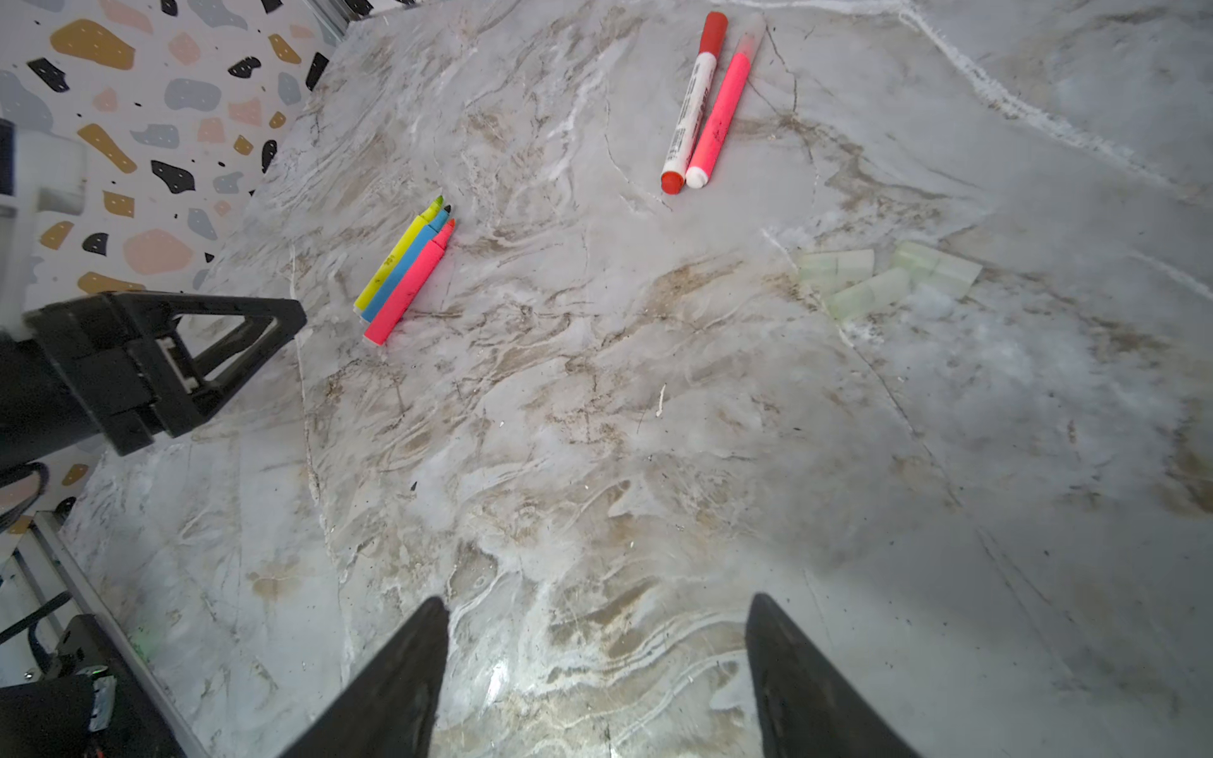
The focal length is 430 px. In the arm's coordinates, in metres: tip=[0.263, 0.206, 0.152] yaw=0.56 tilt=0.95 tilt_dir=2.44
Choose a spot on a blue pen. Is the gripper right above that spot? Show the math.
Blue pen: at (431, 230)
Going straight down, the gripper lands at: (703, 595)
Offset right in the picture ≈ -0.199 m
Offset up in the picture ≈ 0.266 m
Picture right, in the arm's axes = (cos(yaw), sin(yaw)) = (cos(0.56), sin(0.56)) = (0.847, 0.531)
Picture up, in the arm's axes = (-sin(yaw), cos(yaw)) = (-0.531, 0.847)
Move = offset right × picture right + offset up × picture up = -0.199 × (0.847, 0.531) + 0.266 × (-0.531, 0.847) = (-0.310, 0.120) m
Goal = tip + move = (0.263, 0.206) + (-0.310, 0.120) = (-0.047, 0.326) m
Length of the move = √((-0.310)² + 0.120²) = 0.332 m
Lined up (within 0.02 m)? 0.332 ≥ 0.02, so no
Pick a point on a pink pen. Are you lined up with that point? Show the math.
Pink pen: at (406, 290)
Going straight down, the gripper lands at: (703, 595)
Offset right in the picture ≈ -0.219 m
Offset up in the picture ≈ 0.215 m
Picture right, in the arm's axes = (cos(yaw), sin(yaw)) = (cos(0.56), sin(0.56)) = (0.847, 0.531)
Picture up, in the arm's axes = (-sin(yaw), cos(yaw)) = (-0.531, 0.847)
Move = offset right × picture right + offset up × picture up = -0.219 × (0.847, 0.531) + 0.215 × (-0.531, 0.847) = (-0.300, 0.066) m
Goal = tip + move = (0.263, 0.206) + (-0.300, 0.066) = (-0.037, 0.272) m
Length of the move = √((-0.300)² + 0.066²) = 0.307 m
Lined up (within 0.02 m)? 0.307 ≥ 0.02, so no
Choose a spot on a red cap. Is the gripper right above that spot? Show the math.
Red cap: at (709, 35)
Going straight down, the gripper lands at: (703, 595)
Offset right in the picture ≈ 0.048 m
Offset up in the picture ≈ 0.350 m
Picture right, in the arm's axes = (cos(yaw), sin(yaw)) = (cos(0.56), sin(0.56)) = (0.847, 0.531)
Picture up, in the arm's axes = (-sin(yaw), cos(yaw)) = (-0.531, 0.847)
Move = offset right × picture right + offset up × picture up = 0.048 × (0.847, 0.531) + 0.350 × (-0.531, 0.847) = (-0.145, 0.322) m
Goal = tip + move = (0.263, 0.206) + (-0.145, 0.322) = (0.118, 0.528) m
Length of the move = √((-0.145)² + 0.322²) = 0.353 m
Lined up (within 0.02 m)? 0.353 ≥ 0.02, so no
